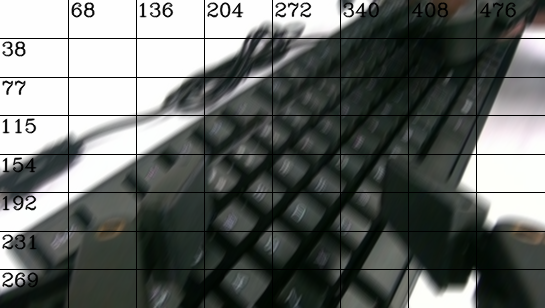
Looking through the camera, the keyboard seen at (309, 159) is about 6 inches away.
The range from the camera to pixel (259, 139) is 6 inches.
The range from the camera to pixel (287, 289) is 4 inches.
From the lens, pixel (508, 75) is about 10 inches away.
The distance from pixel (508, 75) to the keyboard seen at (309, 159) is 10 inches.
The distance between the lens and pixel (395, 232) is 4 inches.
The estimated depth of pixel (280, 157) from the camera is 6 inches.
